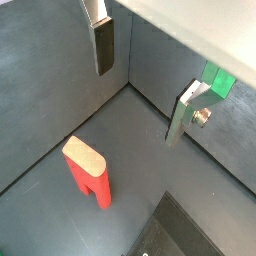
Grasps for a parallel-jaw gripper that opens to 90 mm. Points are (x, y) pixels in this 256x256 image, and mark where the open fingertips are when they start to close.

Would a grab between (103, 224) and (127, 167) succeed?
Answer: No

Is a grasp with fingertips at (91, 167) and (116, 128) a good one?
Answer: No

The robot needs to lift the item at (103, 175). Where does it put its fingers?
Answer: [[85, 138], [92, 206]]

